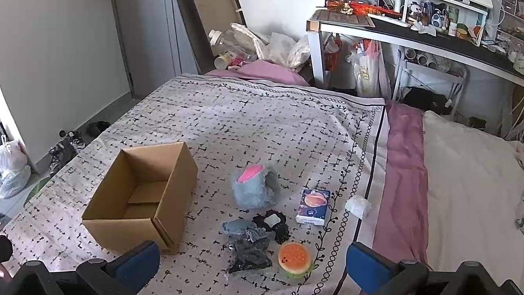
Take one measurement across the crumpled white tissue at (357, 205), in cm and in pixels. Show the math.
Physical size ≈ 4.4 cm
Edge pixels: (348, 199), (368, 213)
Apparent size = sqrt((368 - 348)^2 + (213 - 199)^2) = 24 px
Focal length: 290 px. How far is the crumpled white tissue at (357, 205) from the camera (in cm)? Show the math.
Distance = focal length * physical size / apparent size = 290 * 4.4 / 24 = 53.2 cm
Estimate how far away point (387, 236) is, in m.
0.453
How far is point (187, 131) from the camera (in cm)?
76.0
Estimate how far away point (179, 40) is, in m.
1.547
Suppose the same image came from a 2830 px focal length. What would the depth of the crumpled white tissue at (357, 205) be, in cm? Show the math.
Distance = focal length * physical size / apparent size = 2830 * 4.4 / 24 = 518.8 cm
